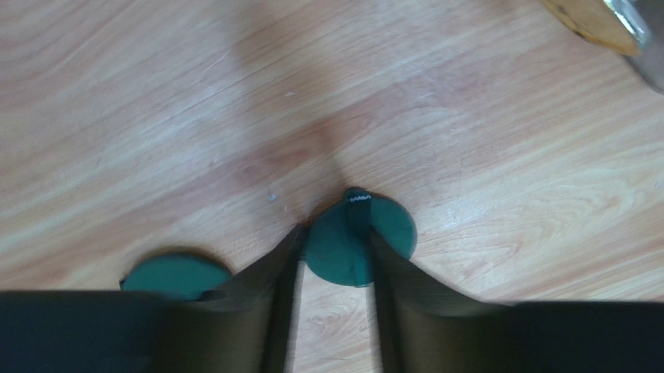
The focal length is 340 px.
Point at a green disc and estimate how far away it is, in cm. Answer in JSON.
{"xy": [335, 253], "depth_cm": 14.9}
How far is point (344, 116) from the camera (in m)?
0.125
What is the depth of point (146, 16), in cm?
10.1
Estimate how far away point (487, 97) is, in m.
0.127
